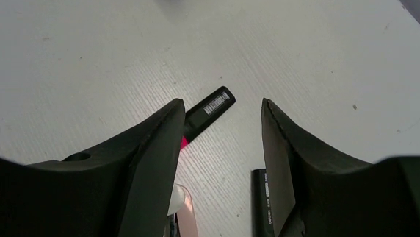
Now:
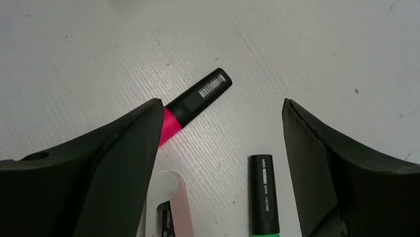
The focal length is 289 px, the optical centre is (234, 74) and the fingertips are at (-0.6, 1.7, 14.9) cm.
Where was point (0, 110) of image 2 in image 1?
[19, 126]
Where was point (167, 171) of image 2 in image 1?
[175, 185]
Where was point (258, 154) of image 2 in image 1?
[261, 169]
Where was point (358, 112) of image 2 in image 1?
[357, 127]
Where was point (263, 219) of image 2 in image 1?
[266, 232]
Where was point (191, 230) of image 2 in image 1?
out of view
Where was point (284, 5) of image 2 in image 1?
[284, 26]
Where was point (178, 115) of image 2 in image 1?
[185, 131]
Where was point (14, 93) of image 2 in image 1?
[32, 110]
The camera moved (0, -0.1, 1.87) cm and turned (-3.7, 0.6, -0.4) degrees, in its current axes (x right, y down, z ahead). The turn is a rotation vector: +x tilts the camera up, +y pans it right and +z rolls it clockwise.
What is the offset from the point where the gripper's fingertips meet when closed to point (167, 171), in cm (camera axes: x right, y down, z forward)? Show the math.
Same point in image 1: (175, 185)
Lens distortion: small
Corrected for the turn = (175, 185) rotated by (3.7, -0.6, 0.4) degrees = (172, 164)
Shift in y = 164 - 171 = -7 px, too small to triangulate
Depth by eye ~ 24.7 cm
Right of the camera = (x - centre x) * depth / focal length = (167 - 234) * 24.7 / 289 = -5.7 cm
Down from the camera = (y - centre y) * depth / focal length = (171 - 74) * 24.7 / 289 = 8.3 cm
Offset = (right, down, depth) - fingertips = (-5.7, 8.3, 24.7) - (-0.6, 1.7, 14.9) = (-5.1, 6.6, 9.8) cm
Between the fingers? no
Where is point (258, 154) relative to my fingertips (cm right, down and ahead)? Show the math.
Same point in image 1: (261, 169)
Lens distortion: small
Corrected for the turn = (261, 169) rotated by (3.7, -0.6, 0.4) degrees = (257, 149)
Shift in y = 149 - 154 = -5 px, too small to triangulate
Depth by eye ~ 29.4 cm
Right of the camera = (x - centre x) * depth / focal length = (258 - 234) * 29.4 / 289 = 2.4 cm
Down from the camera = (y - centre y) * depth / focal length = (154 - 74) * 29.4 / 289 = 8.1 cm
Offset = (right, down, depth) - fingertips = (2.4, 8.1, 29.4) - (-0.6, 1.7, 14.9) = (3.0, 6.4, 14.5) cm
Between the fingers? no
